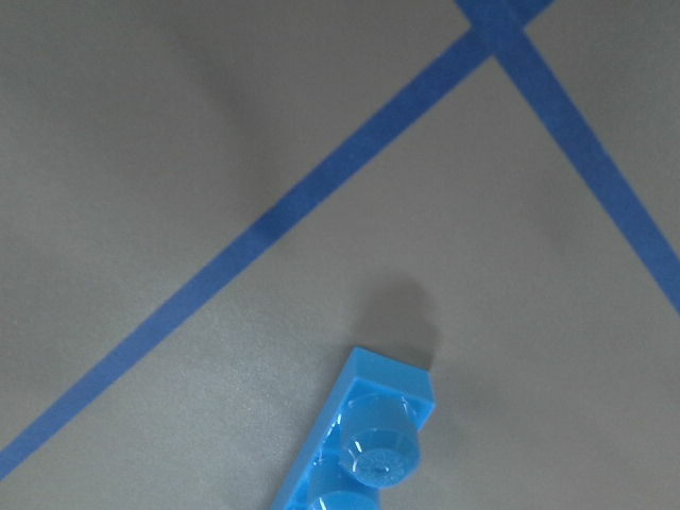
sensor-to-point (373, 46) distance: 14.2 cm
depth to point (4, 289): 17.9 cm
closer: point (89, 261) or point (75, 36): point (75, 36)
